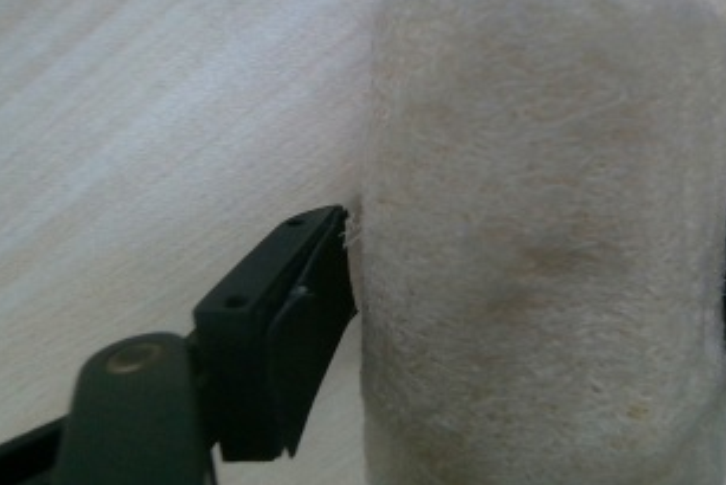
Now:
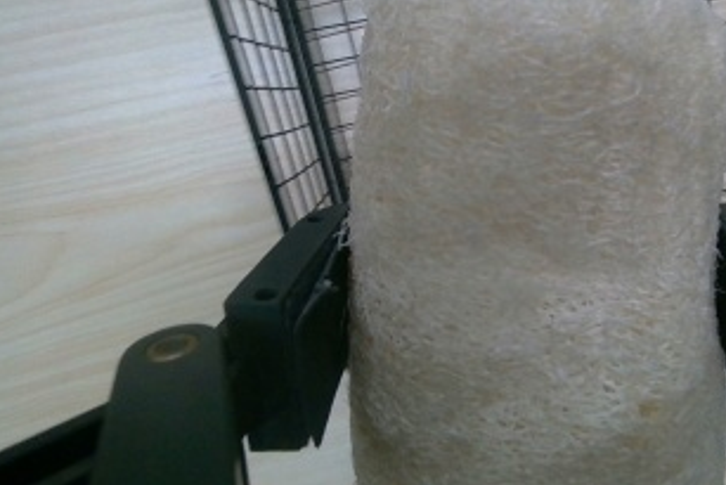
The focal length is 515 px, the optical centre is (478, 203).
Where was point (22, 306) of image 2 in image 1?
out of view
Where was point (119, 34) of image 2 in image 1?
out of view
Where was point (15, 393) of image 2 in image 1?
out of view
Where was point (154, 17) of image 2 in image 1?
out of view
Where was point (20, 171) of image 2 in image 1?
out of view
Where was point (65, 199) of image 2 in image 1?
out of view
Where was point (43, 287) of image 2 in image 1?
out of view
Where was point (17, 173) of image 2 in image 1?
out of view
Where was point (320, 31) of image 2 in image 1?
out of view
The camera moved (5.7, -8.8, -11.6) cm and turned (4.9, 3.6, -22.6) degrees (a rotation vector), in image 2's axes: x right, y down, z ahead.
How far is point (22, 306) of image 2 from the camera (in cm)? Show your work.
In image 1: out of view, so can't triangulate
Estimated depth ≈ 20.8 cm
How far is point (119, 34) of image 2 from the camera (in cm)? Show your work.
In image 1: out of view, so can't triangulate
Estimated depth ≈ 19.4 cm
